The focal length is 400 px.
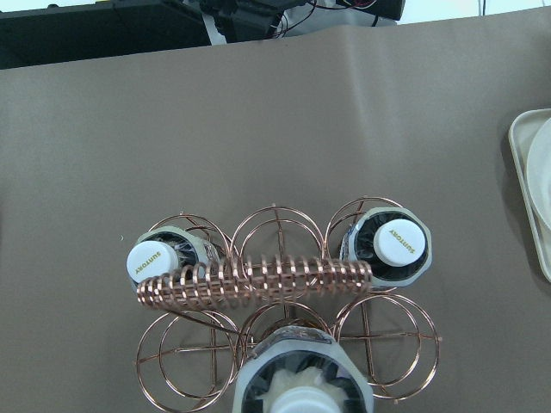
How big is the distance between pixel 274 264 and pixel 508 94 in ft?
1.542

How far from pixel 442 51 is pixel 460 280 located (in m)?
0.300

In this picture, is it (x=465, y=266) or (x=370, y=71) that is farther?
(x=370, y=71)

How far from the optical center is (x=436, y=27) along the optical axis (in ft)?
1.764

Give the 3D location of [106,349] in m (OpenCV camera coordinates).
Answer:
(-0.196, 0.163, 0.462)

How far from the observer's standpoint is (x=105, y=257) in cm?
48.8

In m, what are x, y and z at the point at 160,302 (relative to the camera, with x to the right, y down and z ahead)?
(-0.057, 0.046, 0.196)

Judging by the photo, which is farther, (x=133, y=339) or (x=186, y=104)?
(x=186, y=104)

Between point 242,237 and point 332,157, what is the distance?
0.151m

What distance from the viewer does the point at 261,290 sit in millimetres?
188

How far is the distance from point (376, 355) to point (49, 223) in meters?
0.426

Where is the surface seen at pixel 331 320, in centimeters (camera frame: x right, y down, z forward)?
(6.2, 12.7, 45.4)

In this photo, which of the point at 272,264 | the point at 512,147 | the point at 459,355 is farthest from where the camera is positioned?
the point at 512,147

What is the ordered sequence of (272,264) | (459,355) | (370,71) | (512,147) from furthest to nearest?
(370,71) → (512,147) → (459,355) → (272,264)

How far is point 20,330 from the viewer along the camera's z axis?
0.472 meters

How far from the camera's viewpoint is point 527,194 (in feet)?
1.511

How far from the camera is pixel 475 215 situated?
473 mm

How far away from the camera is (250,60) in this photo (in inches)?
21.39

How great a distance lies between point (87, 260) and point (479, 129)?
0.511m

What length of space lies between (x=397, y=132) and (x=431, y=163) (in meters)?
0.057

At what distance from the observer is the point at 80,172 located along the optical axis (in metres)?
0.518

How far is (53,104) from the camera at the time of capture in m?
0.545
